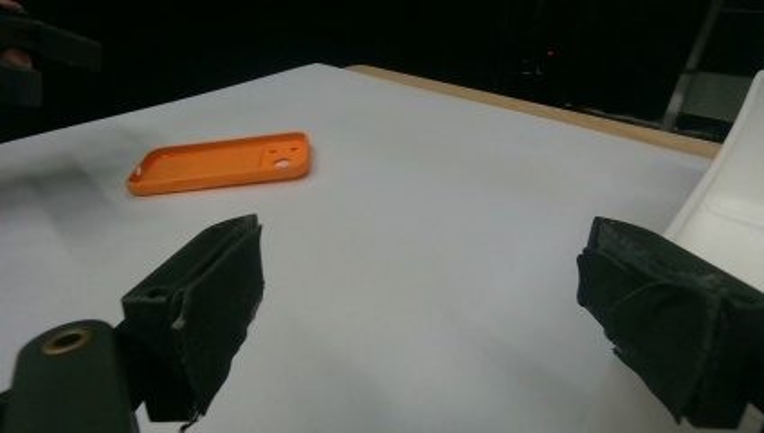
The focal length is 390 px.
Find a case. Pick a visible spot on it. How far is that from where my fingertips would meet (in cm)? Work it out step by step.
Where the fingertips would meet: pixel (412, 238), depth ≈ 11.2 cm
Case: pixel (220, 163), depth ≈ 36.6 cm
Forward = object depth - fingertip depth = 36.6 - 11.2 = 25.4 cm
Right of the fingertips ≈ -15.9 cm
Down from the fingertips ≈ -5.5 cm
Distance = √(forward² + right² + down²) = √(25.4² + (-15.9)² + (-5.5)²) = 30.5 cm
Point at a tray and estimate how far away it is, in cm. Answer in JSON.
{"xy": [734, 181], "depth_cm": 26.4}
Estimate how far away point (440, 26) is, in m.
1.565
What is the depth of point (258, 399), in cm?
17.6
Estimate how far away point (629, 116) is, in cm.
167.0
